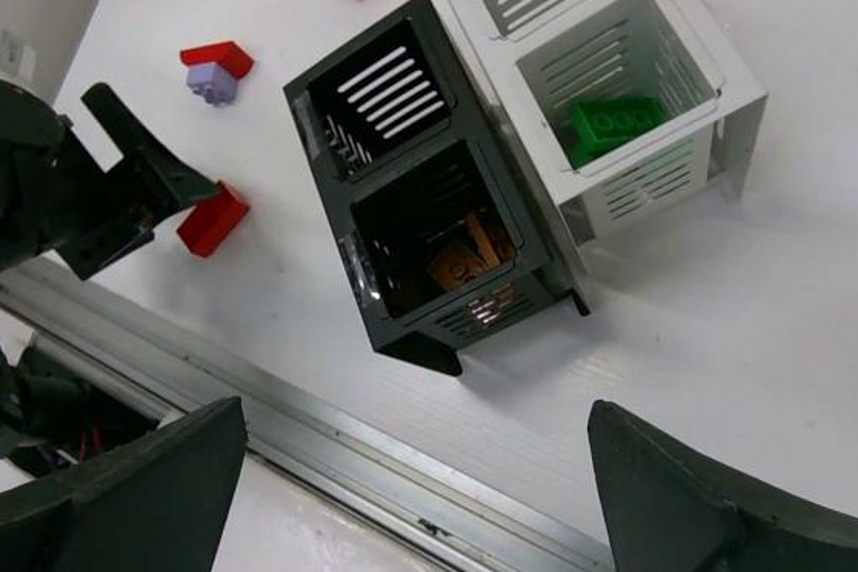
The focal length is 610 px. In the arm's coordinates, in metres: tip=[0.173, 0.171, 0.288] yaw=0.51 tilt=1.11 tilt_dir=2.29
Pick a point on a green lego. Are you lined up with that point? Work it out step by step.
Green lego: at (606, 125)
Where the gripper would land if lowered vertically: (594, 444)
Gap right in the picture: about 0.027 m
Gap up in the picture: about 0.190 m
Picture right, in the arm's axes = (cos(yaw), sin(yaw)) = (cos(0.51), sin(0.51)) = (0.873, 0.488)
Picture up, in the arm's axes = (-sin(yaw), cos(yaw)) = (-0.488, 0.873)
Move = gap right * picture right + gap up * picture up = 0.027 * (0.873, 0.488) + 0.190 * (-0.488, 0.873) = (-0.069, 0.179) m
Goal = tip + move = (0.173, 0.171) + (-0.069, 0.179) = (0.104, 0.350) m
Length of the move = sqrt((-0.069)^2 + 0.179^2) = 0.192 m
Lined up (within 0.02 m)? 0.192 >= 0.02, so no
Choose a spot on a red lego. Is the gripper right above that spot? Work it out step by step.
Red lego: at (214, 217)
Where the gripper would land if lowered vertically: (594, 444)
Gap right in the picture: about -0.310 m
Gap up in the picture: about 0.196 m
Picture right, in the arm's axes = (cos(yaw), sin(yaw)) = (cos(0.51), sin(0.51)) = (0.873, 0.488)
Picture up, in the arm's axes = (-sin(yaw), cos(yaw)) = (-0.488, 0.873)
Move = gap right * picture right + gap up * picture up = -0.310 * (0.873, 0.488) + 0.196 * (-0.488, 0.873) = (-0.366, 0.020) m
Goal = tip + move = (0.173, 0.171) + (-0.366, 0.020) = (-0.193, 0.191) m
Length of the move = sqrt((-0.366)^2 + 0.020^2) = 0.367 m
Lined up (within 0.02 m)? 0.367 >= 0.02, so no
